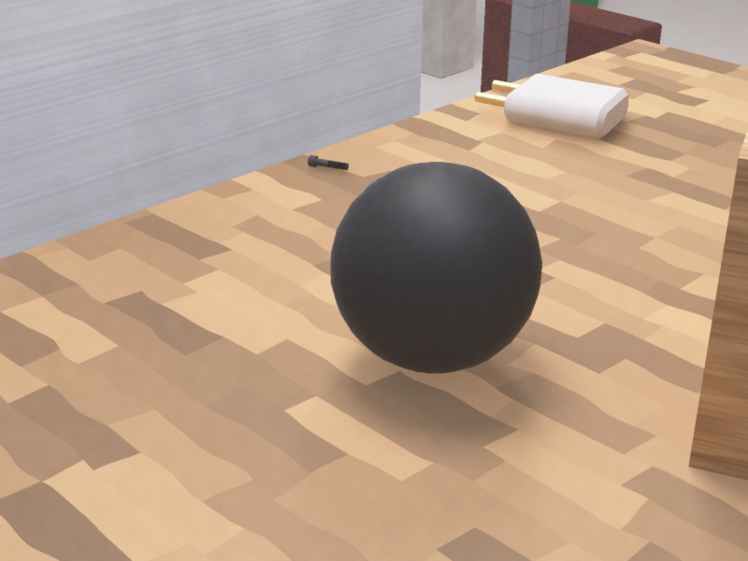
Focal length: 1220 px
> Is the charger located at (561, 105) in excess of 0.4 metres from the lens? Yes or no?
yes
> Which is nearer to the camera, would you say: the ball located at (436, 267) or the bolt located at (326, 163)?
ball
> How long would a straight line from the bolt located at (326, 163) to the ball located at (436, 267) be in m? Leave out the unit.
0.178
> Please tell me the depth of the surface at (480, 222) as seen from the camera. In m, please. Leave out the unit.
0.322
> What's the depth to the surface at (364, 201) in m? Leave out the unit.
0.335
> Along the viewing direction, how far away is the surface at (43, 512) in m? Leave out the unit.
0.296
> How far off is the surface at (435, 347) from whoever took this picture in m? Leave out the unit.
0.327
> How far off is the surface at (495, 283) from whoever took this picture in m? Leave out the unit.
0.322
